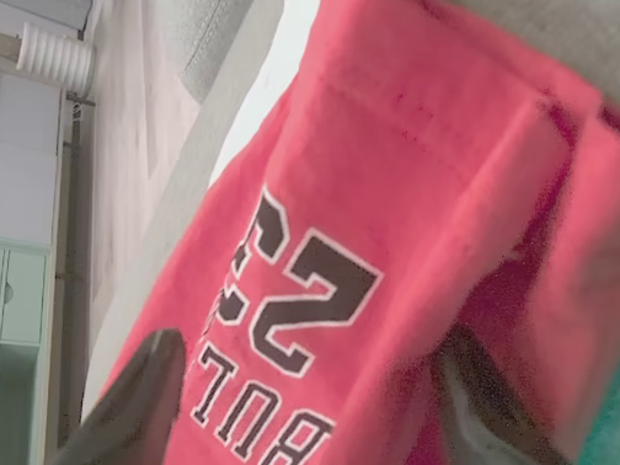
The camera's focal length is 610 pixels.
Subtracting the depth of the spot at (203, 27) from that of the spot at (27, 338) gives 1686 millimetres.
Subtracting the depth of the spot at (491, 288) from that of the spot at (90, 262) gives 2410 millimetres.
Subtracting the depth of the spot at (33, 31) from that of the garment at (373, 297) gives -3125 millimetres.
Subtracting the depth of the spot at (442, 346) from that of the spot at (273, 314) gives 25 millimetres.
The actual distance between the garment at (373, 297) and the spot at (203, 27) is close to 422 millimetres.
